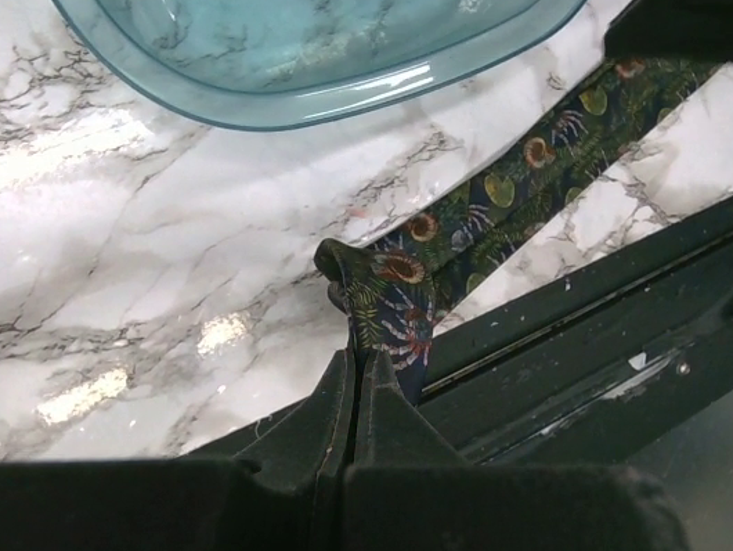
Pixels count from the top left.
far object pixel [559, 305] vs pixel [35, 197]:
pixel [559, 305]
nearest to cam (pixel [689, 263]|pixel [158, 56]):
pixel [158, 56]
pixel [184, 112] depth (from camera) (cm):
28
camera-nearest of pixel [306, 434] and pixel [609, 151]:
pixel [306, 434]
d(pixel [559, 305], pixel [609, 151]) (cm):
11
